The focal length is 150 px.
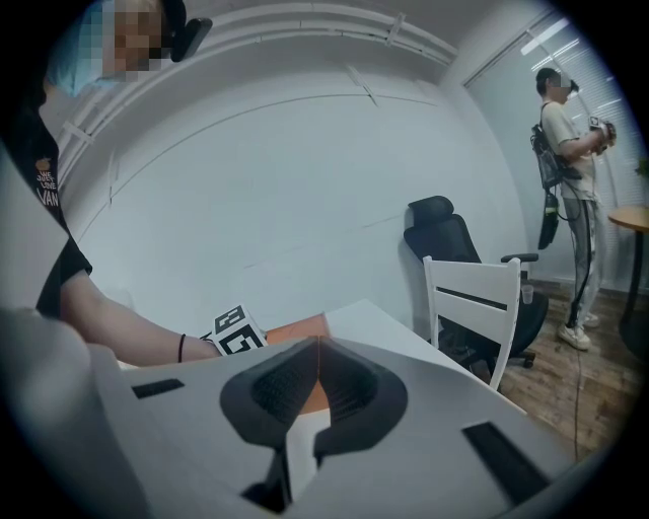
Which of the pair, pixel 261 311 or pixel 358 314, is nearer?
pixel 358 314

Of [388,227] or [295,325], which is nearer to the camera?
[295,325]

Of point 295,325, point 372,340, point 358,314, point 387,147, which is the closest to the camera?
point 372,340

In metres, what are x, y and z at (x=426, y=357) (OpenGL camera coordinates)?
(0.208, -0.193, -0.243)

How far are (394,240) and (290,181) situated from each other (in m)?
0.737

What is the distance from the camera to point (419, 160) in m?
0.933

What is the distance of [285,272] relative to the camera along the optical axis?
84.3 cm

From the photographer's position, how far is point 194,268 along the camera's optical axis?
0.776m

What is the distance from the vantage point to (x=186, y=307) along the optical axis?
77.3 centimetres

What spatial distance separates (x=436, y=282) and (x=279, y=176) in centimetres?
96.2

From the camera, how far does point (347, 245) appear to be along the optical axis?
882mm

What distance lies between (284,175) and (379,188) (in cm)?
60.0

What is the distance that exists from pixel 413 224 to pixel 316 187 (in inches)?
26.71

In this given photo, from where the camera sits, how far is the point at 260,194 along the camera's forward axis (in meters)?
0.813

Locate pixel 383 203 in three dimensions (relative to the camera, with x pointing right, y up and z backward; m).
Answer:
(0.389, 0.370, -0.904)

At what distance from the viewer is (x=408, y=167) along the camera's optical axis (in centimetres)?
92.2

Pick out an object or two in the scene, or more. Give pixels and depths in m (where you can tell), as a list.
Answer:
- white chair (477,303)
- reaching forearm (133,329)
- black office chair (442,238): 0.838 m

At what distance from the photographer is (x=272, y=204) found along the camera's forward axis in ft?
2.702
